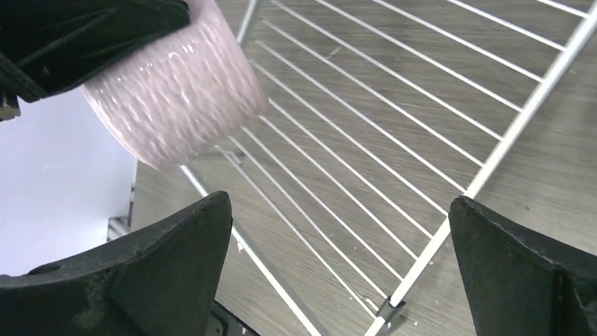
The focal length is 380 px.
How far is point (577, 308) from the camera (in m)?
0.068
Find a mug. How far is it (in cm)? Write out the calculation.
Pixel: (176, 96)
Endpoints: (82, 90), (220, 11)
Size in the image = sqrt((220 - 82)^2 + (90 - 11)^2) = 159 px
Actual size: about 8.4 cm
Depth = focal length * actual size / size in the image = 380 * 8.4 / 159 = 20.1 cm
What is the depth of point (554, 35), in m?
0.287
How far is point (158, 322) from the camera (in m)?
0.091
